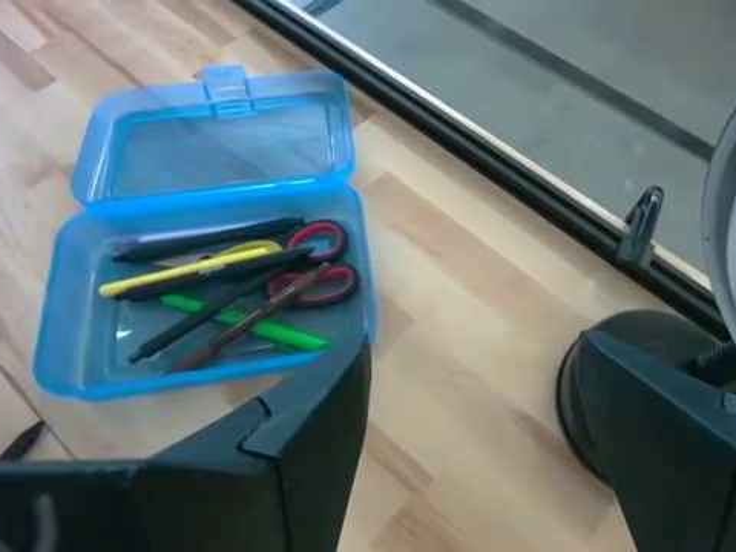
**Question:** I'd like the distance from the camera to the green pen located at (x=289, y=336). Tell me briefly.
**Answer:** 0.35m from the camera.

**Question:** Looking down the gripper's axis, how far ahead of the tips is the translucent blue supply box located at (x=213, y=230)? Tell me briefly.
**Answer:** Something like 0.28m.

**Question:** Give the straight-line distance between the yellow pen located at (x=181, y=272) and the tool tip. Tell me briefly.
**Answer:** roughly 0.33m

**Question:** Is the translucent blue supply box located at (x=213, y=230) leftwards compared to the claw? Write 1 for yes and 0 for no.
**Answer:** 1

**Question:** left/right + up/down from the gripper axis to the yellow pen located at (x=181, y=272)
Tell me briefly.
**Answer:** You'd move 0.20m left and 0.07m down.

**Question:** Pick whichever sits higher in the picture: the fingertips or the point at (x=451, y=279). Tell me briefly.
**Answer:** In the picture, the point at (x=451, y=279) appears higher than the fingertips.

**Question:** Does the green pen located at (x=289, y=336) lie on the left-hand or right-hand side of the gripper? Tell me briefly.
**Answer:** The green pen located at (x=289, y=336)? left.

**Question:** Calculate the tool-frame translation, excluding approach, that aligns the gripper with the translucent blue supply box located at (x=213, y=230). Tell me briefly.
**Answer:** Shift 0.19m left and 0.05m down.

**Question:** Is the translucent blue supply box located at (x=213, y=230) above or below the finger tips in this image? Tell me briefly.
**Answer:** In the image, the translucent blue supply box located at (x=213, y=230) is above the finger tips.

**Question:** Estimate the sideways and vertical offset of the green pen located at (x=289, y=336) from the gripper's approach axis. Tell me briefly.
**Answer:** The gripper should go 0.12m left and 0.11m down.

